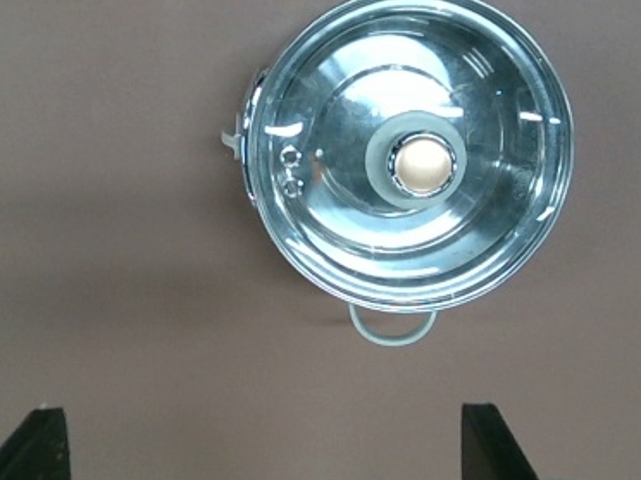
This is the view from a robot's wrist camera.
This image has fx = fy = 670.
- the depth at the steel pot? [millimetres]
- 437 millimetres
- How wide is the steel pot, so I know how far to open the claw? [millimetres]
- 239 millimetres
